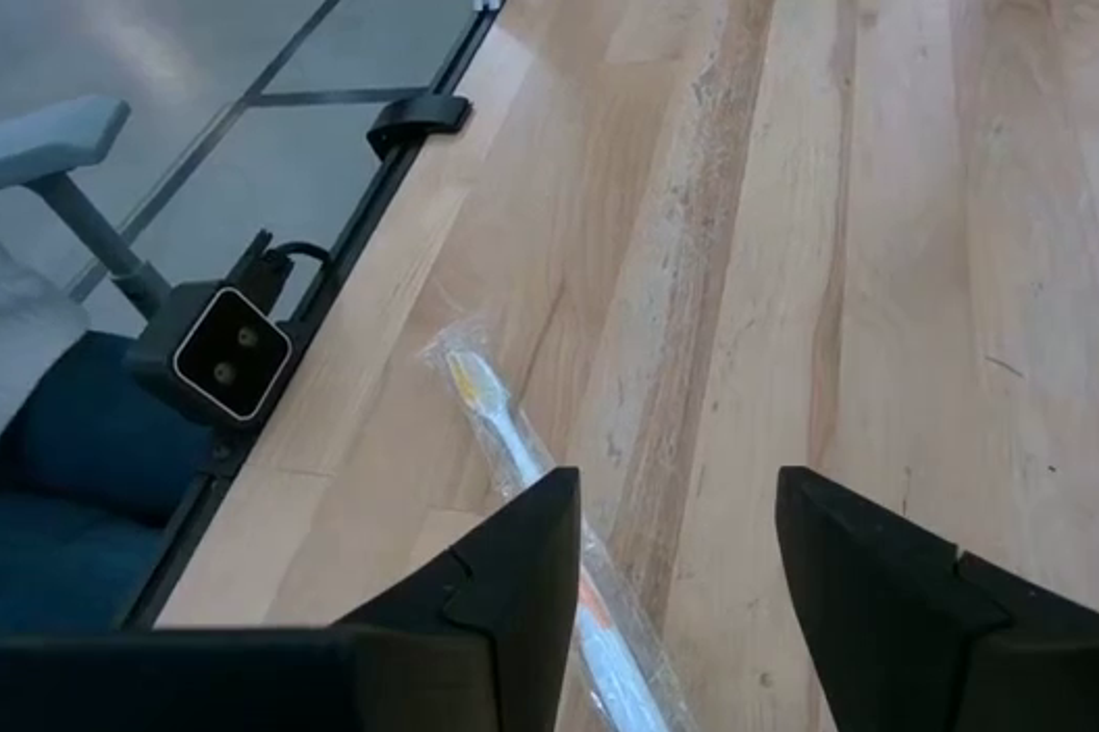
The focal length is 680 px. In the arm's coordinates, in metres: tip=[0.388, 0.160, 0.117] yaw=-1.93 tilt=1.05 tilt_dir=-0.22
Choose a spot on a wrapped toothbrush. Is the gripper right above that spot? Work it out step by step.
Wrapped toothbrush: at (510, 439)
Spot straight below the gripper: (736, 676)
Gap right in the picture ≈ -0.073 m
Gap up in the picture ≈ 0.085 m
Picture right, in the arm's axes = (cos(yaw), sin(yaw)) = (cos(-1.93), sin(-1.93)) = (-0.352, -0.936)
Picture up, in the arm's axes = (-sin(yaw), cos(yaw)) = (0.936, -0.352)
Move = gap right · picture right + gap up · picture up = -0.073 · (-0.352, -0.936) + 0.085 · (0.936, -0.352) = (0.105, 0.038) m
New position = tip + move = (0.388, 0.160) + (0.105, 0.038) = (0.493, 0.198) m
Distance to move = √(0.105² + 0.038²) = 0.112 m
Lined up (within 0.02 m)? 0.112 ≥ 0.02, so no
